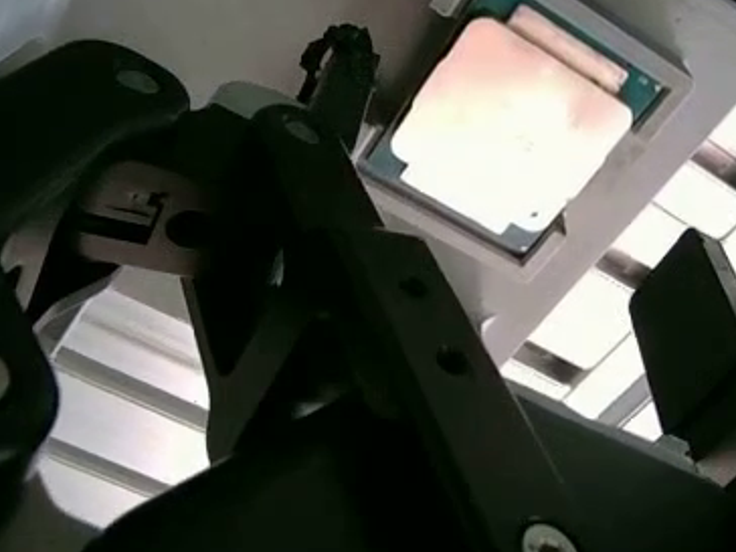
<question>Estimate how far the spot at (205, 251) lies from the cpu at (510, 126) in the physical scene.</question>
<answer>3.3 inches</answer>
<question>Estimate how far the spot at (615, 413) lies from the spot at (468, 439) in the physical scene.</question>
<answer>7.5 inches</answer>
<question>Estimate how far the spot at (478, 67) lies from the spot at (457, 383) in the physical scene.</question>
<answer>4.0 inches</answer>
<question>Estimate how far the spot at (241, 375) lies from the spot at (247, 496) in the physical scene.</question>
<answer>1.5 inches</answer>
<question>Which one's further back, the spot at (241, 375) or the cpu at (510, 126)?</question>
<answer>The cpu at (510, 126)</answer>
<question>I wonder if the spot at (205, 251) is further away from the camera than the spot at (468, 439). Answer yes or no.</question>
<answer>Yes</answer>
